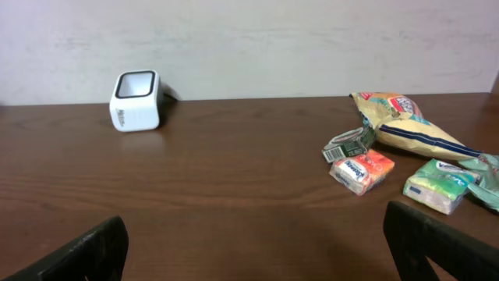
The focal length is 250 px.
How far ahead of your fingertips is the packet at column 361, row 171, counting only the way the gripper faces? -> roughly 211 mm
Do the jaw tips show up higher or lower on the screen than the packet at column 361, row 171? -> lower
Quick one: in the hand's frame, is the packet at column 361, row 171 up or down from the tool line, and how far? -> down: 103 mm
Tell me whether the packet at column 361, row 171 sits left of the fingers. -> nope
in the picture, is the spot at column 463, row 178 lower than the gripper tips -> nope
